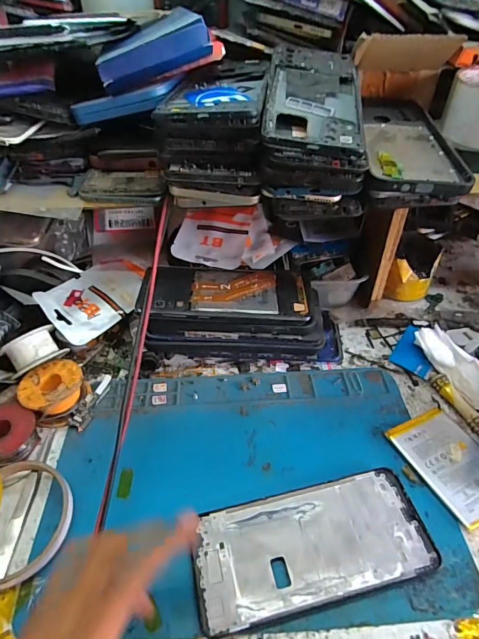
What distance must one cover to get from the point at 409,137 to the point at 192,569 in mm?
382

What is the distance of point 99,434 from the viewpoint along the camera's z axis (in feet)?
1.13

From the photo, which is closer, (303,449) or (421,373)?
(303,449)

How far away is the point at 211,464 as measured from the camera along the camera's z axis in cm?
33.0

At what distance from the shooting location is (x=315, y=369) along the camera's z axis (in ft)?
1.30

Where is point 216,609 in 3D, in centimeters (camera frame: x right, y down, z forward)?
(-1.4, 17.9, 24.9)

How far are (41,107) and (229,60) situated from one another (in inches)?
6.73

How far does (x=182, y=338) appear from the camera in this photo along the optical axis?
0.38 metres

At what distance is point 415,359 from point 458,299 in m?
0.12

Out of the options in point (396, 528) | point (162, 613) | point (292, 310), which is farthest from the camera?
point (292, 310)

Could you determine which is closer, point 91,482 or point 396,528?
point 396,528

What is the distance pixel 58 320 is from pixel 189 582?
0.815ft

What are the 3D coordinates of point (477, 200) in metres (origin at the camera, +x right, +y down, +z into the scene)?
(0.342, -0.171, 0.577)

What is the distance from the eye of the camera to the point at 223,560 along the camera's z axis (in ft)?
0.88

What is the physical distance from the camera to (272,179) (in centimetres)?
29.4

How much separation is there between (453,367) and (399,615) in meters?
0.21

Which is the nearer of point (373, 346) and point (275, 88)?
point (275, 88)

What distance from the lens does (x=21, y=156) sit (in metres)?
0.37

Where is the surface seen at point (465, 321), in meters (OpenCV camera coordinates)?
(0.245, 0.003, 0.436)

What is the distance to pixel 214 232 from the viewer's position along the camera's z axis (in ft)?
1.44

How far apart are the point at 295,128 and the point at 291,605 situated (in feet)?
1.07

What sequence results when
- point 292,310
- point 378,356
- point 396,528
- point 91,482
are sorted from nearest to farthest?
1. point 396,528
2. point 91,482
3. point 292,310
4. point 378,356

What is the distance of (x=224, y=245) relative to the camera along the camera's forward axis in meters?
0.43
